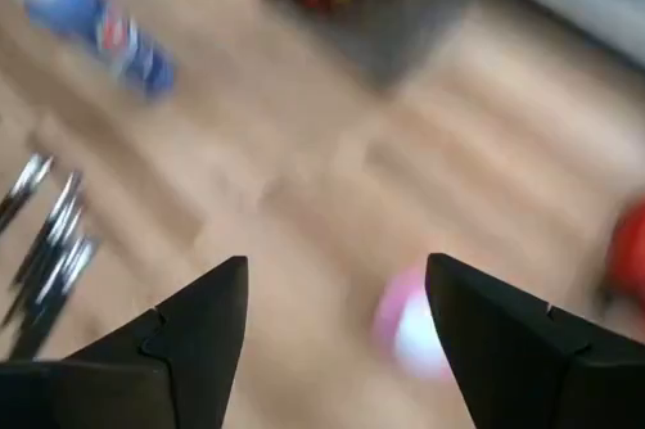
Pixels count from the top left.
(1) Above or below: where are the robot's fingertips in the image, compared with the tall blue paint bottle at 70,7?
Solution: In the image, the robot's fingertips are below the tall blue paint bottle at 70,7.
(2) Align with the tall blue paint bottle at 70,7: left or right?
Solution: Left, as far as I can tell.
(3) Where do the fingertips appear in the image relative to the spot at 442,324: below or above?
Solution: The fingertips appear above the spot at 442,324 in the image.
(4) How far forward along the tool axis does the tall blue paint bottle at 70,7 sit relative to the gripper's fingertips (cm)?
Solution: Around 22.9 centimetres to go.
